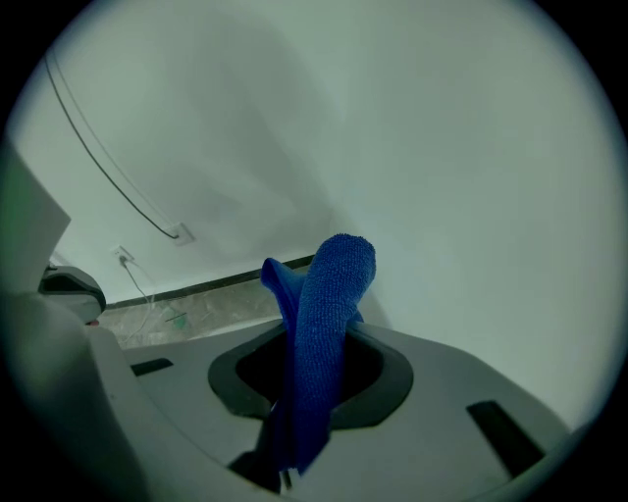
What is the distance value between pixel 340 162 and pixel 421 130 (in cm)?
29.1

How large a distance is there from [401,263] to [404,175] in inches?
7.27

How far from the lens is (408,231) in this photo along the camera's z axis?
26.7cm

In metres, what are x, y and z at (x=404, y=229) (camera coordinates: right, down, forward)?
(0.184, -0.039, 0.275)

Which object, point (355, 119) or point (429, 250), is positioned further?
point (355, 119)

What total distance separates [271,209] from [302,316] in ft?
1.559

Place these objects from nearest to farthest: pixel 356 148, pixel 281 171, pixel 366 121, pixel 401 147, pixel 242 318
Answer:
pixel 401 147 < pixel 366 121 < pixel 356 148 < pixel 281 171 < pixel 242 318

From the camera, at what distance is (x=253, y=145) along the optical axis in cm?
32.4

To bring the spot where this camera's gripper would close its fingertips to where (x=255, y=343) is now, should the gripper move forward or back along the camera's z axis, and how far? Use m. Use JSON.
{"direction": "back", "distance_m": 0.040}

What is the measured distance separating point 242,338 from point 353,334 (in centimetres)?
6.2

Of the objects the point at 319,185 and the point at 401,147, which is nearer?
the point at 401,147

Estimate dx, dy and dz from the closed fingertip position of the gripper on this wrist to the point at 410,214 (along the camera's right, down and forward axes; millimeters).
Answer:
(190, -119, 144)

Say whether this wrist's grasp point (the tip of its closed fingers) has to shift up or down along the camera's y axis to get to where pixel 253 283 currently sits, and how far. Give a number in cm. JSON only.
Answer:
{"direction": "down", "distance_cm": 13.5}

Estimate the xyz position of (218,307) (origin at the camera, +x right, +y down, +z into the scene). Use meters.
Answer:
(-0.498, 0.304, 0.661)

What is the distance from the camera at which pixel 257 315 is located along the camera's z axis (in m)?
0.658

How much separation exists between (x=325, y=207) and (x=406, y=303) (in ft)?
1.432

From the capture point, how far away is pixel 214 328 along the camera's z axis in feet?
1.961

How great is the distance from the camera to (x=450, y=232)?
0.182 meters

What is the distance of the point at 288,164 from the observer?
39.9 centimetres

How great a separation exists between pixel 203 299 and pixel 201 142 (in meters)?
0.753

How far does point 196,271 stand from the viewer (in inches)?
23.30

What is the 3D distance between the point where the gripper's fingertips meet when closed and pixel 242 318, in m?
0.698

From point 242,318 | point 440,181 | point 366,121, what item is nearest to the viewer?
point 440,181

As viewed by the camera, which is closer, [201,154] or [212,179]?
[201,154]

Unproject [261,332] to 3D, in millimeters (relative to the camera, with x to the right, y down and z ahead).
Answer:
(-32, 51, 80)

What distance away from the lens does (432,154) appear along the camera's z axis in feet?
0.552

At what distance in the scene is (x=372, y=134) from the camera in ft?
0.877
